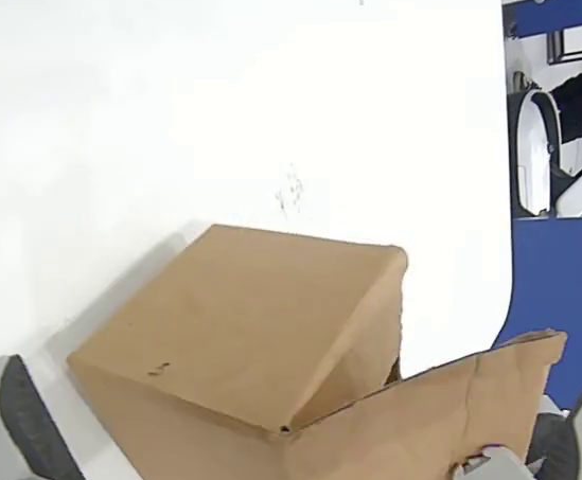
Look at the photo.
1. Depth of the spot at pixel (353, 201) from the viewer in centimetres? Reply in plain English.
32.7 cm.
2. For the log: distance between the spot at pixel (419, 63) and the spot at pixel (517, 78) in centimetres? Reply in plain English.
Around 305.9 cm.
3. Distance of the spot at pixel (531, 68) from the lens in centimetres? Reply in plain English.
About 335.1 cm.
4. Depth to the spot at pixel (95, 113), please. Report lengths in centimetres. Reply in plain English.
Close to 18.7 cm.
